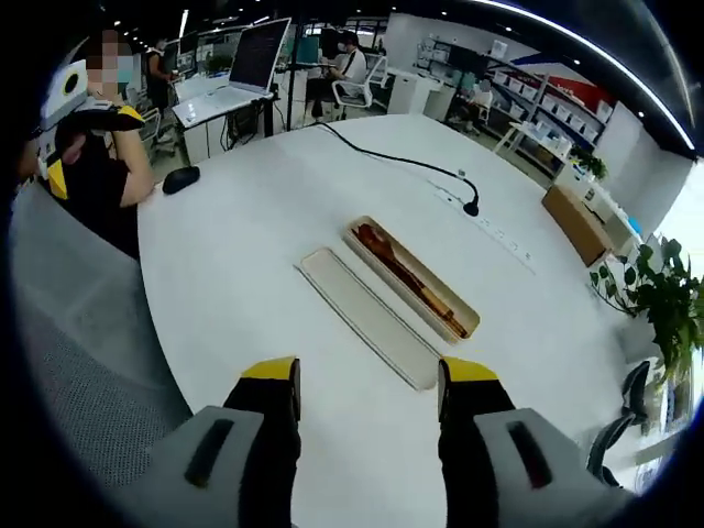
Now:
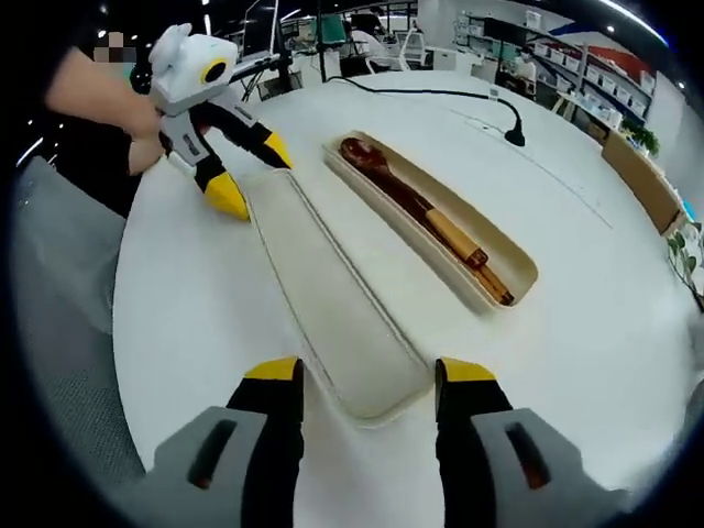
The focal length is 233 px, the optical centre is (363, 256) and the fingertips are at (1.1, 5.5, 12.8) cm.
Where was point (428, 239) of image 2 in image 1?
[421, 303]
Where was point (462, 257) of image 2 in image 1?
[440, 314]
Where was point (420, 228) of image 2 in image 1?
[418, 298]
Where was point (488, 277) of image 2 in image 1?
[454, 323]
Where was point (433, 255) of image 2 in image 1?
[423, 312]
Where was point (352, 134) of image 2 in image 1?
[366, 220]
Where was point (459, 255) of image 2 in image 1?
[438, 313]
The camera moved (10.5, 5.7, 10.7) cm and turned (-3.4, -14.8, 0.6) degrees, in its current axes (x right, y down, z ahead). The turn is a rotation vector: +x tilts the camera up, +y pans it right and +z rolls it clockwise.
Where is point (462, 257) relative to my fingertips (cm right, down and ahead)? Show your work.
Match in image 1: (440, 314)
Lens distortion: too large to triangulate
Depth: about 14.3 cm
Right of the camera: about 6.5 cm
Down from the camera: about 0.1 cm
From the fingertips = (right, down, depth) - fingertips = (6.5, 0.1, 14.3) - (1.1, 5.5, 12.8) = (5.4, -5.4, 1.5) cm
Between the fingers? no
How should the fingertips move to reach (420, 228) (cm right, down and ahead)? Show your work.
Match in image 1: (418, 298)
Lens distortion: small
With the camera's turn undone = (418, 298) rotated by (3.4, 14.8, -0.6) degrees = (487, 286)
Shift in x = 487 - 420 = 67 px
Pixels from centre = 487 - 363 = 124 px
Depth = (focal length * move right - pixels from centre * move ahead) / shift = (233 * 10.5 - 124 * 10.7) / 67 = (2446.5 - 1326.8) / 67 = 1119.7 / 67 = 16.7 cm
Right of the camera = (x - centre x) * depth / focal length = (420 - 363) * 16.7 / 233 = 4.1 cm
Down from the camera = (y - centre y) * depth / focal length = (228 - 256) * 16.7 / 233 = -2.0 cm
From the fingertips = (right, down, depth) - fingertips = (4.1, -2.0, 16.7) - (1.1, 5.5, 12.8) = (3.0, -7.5, 3.9) cm
Between the fingers? no
